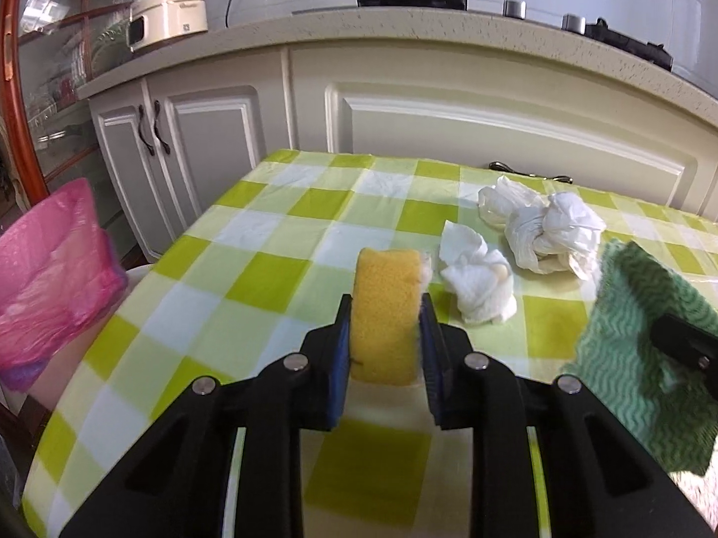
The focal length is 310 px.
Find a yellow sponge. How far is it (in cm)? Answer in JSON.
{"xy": [387, 315], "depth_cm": 10.2}
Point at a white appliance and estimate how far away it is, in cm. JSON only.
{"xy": [169, 15], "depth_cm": 56.5}
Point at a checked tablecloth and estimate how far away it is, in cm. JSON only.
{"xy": [268, 260], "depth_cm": 24.7}
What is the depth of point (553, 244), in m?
0.197
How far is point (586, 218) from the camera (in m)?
0.186
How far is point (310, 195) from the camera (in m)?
0.330
